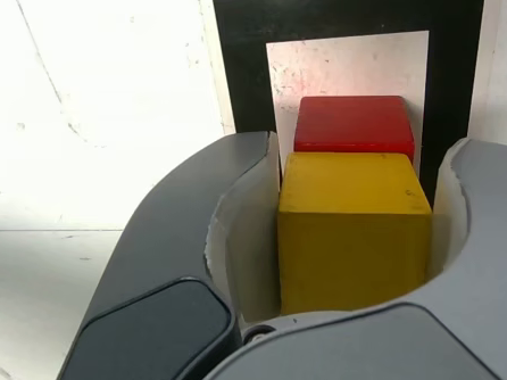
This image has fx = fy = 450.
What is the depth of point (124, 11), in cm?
17.3
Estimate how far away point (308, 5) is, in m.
0.16
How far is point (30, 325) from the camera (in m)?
0.29
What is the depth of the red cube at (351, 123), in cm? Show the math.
True size ≈ 4.0 cm
Opposite edges: (298, 119), (410, 129)
Size in the image = √((410 − 298)² + (129 − 119)²) = 112 px
Depth = focal length × true size / size in the image = 450 × 4.0 / 112 = 16.1 cm
